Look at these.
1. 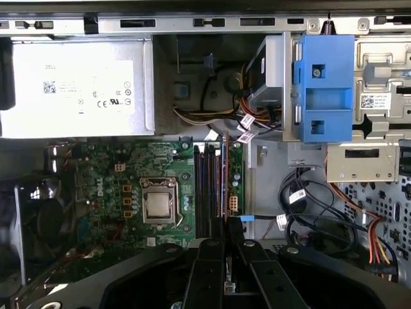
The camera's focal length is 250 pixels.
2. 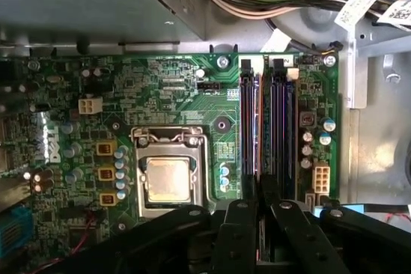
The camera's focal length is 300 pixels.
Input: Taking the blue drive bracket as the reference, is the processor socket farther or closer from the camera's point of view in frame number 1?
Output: Farther.
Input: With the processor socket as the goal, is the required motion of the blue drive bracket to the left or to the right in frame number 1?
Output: Left.
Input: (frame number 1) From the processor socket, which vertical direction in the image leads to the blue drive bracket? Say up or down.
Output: Up.
